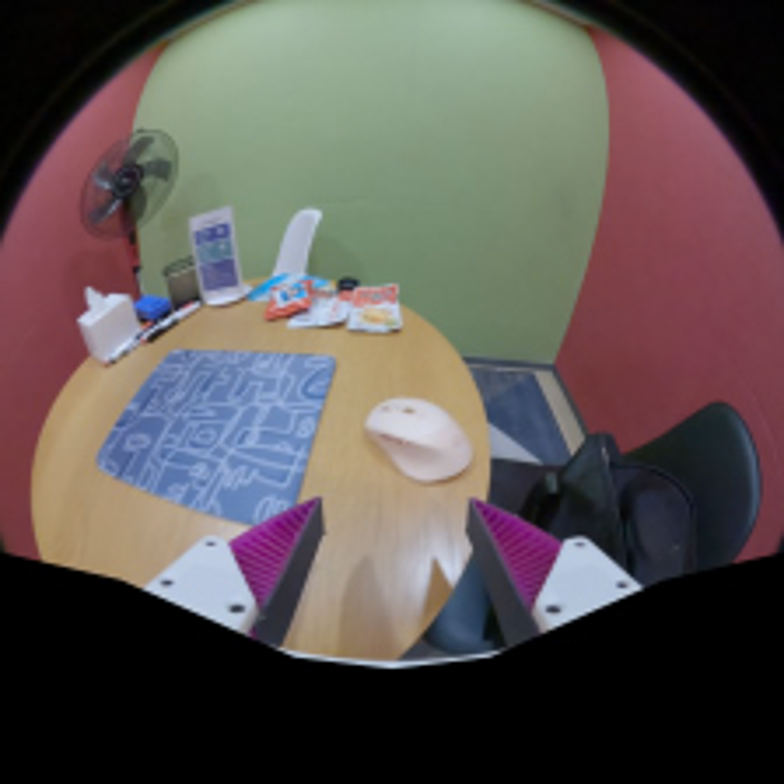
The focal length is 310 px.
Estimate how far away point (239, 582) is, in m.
0.073
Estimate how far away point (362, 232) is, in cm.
117.6
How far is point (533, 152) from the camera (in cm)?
87.2
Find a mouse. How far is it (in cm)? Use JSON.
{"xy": [421, 439], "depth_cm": 27.5}
